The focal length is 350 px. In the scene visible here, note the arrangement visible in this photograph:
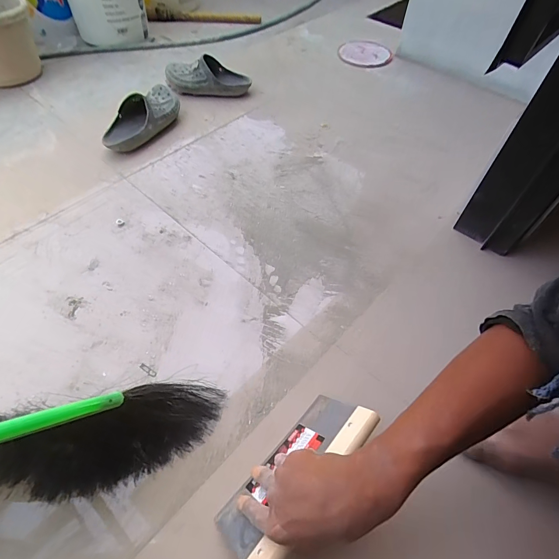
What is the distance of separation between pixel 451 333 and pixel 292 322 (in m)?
0.26

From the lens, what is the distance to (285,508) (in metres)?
0.32

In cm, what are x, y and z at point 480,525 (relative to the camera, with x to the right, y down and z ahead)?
(24.5, 30.0, 42.9)

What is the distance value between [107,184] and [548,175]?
809 mm

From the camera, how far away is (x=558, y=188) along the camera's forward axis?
53.2 centimetres

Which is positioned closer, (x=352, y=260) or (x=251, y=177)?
(x=352, y=260)

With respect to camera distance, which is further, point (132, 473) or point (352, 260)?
point (352, 260)

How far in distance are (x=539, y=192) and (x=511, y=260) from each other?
141 millimetres

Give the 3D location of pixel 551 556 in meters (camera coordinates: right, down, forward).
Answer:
(0.310, 0.315, 0.400)

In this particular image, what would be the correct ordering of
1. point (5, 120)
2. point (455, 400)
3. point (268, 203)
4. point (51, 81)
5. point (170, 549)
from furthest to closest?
point (51, 81), point (5, 120), point (268, 203), point (170, 549), point (455, 400)

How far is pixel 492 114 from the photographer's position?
3.273 ft

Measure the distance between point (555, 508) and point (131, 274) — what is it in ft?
2.30

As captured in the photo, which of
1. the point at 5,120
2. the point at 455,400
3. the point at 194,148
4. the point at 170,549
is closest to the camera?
the point at 455,400

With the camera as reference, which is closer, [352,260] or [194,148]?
[352,260]

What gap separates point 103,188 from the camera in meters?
0.76

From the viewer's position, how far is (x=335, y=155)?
846mm

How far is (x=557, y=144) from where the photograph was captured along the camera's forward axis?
47.6 centimetres

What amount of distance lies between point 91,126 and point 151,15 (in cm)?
83.0

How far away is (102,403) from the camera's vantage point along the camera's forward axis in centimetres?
38.0

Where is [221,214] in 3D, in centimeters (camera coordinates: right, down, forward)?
(-12.0, -13.6, 72.8)

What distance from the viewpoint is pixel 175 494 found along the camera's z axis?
440 mm

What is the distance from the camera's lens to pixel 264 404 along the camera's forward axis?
20.01 inches

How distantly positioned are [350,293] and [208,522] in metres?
0.39
